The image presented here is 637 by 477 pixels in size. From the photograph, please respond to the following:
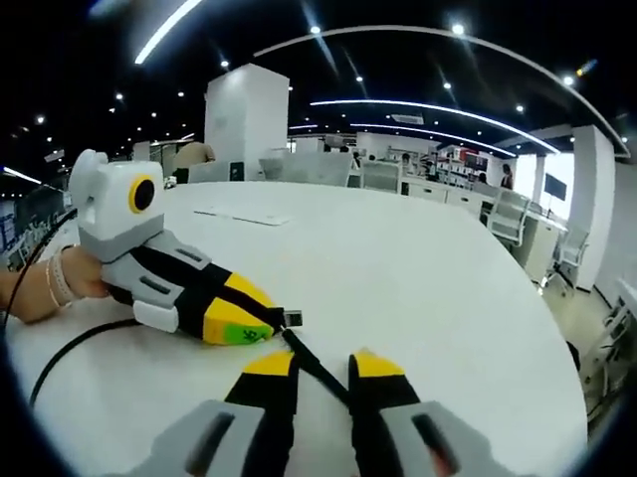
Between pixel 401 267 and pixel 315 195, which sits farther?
pixel 315 195

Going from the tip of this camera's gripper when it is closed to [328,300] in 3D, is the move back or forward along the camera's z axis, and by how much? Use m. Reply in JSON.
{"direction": "forward", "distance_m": 0.057}

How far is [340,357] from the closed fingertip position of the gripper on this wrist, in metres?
0.014

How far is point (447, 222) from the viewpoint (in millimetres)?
468

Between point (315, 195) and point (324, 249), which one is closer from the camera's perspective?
point (324, 249)

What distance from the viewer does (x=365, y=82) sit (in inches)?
127.68

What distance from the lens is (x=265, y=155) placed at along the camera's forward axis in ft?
9.823

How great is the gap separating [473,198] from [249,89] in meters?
3.207

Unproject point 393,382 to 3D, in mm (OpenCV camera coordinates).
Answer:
(32, 57, 77)

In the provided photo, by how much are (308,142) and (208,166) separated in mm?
1220

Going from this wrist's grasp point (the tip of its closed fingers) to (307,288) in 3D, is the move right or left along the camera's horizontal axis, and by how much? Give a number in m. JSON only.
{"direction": "left", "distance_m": 0.025}

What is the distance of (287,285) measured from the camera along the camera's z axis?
20.4cm

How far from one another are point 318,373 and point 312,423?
0.034 metres

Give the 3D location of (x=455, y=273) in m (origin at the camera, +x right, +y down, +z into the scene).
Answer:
(0.175, 0.027, 0.233)

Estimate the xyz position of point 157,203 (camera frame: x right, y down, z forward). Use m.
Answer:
(-0.138, -0.043, 0.134)

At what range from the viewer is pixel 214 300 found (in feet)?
0.423

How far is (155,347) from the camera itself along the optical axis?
111 mm

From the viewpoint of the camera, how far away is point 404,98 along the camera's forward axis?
141.61 inches

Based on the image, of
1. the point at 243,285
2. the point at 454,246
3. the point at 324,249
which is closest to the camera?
the point at 243,285

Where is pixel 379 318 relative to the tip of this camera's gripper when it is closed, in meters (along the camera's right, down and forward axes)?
(0.038, -0.001, 0.036)

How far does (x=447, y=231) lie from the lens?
0.401 meters

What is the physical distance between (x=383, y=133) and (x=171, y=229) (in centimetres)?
604.1

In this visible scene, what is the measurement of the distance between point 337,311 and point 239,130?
319.8 cm

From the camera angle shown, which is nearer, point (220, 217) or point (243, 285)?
point (243, 285)

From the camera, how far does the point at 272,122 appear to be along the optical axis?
9.493ft

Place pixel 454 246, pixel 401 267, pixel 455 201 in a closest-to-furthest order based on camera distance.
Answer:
1. pixel 401 267
2. pixel 454 246
3. pixel 455 201

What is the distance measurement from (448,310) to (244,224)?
359mm
